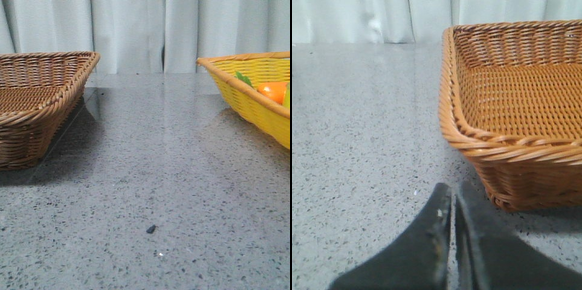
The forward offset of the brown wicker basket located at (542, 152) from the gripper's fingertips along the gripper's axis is 35 mm.
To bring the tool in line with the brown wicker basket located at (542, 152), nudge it right.
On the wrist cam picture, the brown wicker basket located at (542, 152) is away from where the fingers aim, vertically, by 12 mm up.
